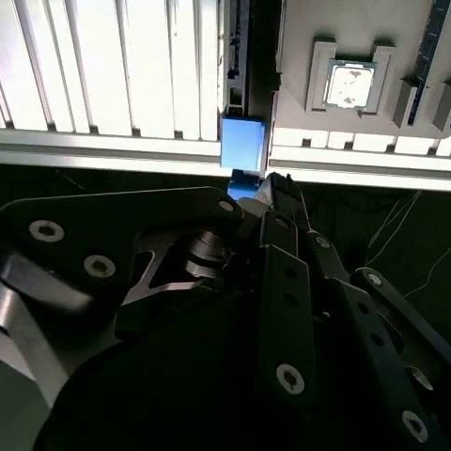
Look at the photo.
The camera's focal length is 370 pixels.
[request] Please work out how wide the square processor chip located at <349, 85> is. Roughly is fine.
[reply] About 4 centimetres.
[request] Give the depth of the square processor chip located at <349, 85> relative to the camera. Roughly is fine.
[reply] About 30 centimetres.
